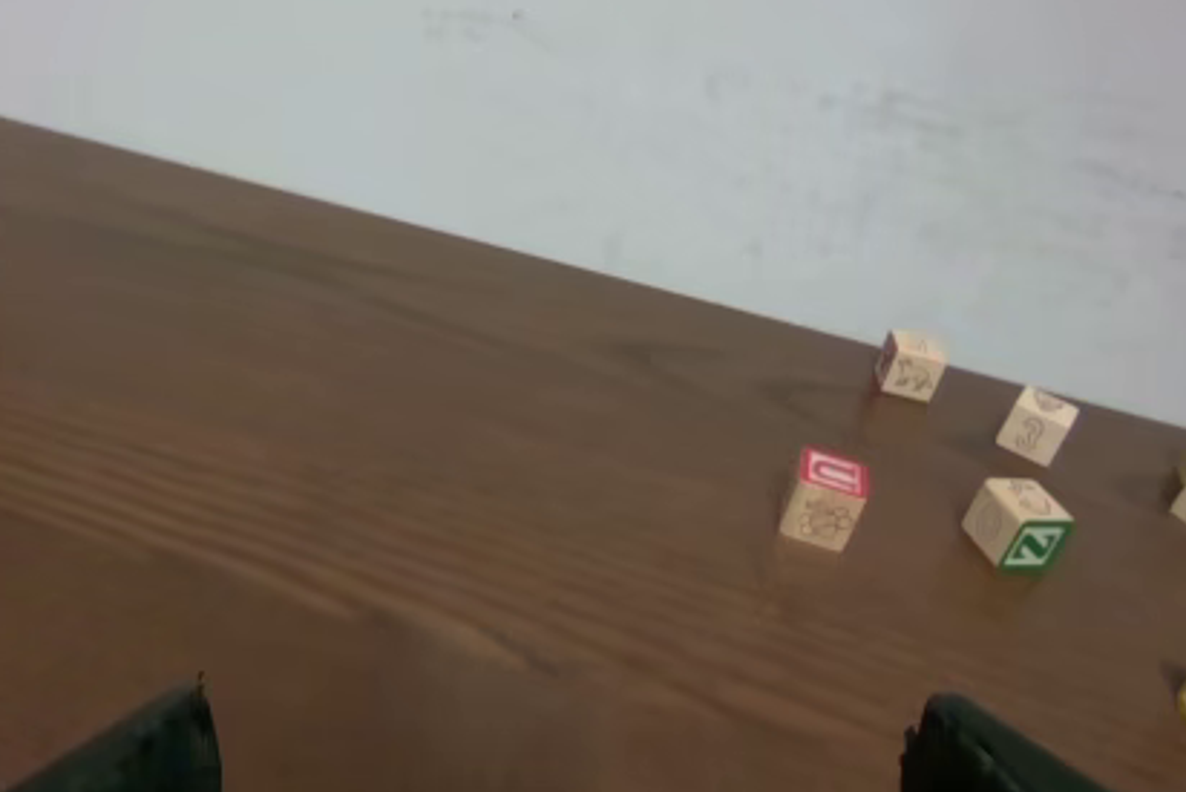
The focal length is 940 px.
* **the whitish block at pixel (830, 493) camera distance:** 41 centimetres.
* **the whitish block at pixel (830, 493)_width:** 3 centimetres.
